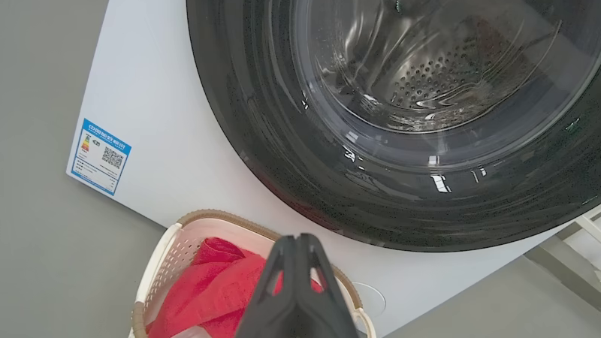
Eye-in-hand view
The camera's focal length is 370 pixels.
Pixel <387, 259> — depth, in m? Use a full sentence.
The z-distance from the camera to pixel <387, 259> is 0.509 meters.

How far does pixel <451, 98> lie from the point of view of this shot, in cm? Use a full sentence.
Pixel <451, 98> has a depth from the camera of 39.2 centimeters.

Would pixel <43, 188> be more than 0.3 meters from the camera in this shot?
Yes.

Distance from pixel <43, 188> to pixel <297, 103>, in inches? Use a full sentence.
The straight-line distance between pixel <297, 103> and pixel <43, 188> is 13.9 inches.

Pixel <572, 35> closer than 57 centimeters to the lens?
Yes.

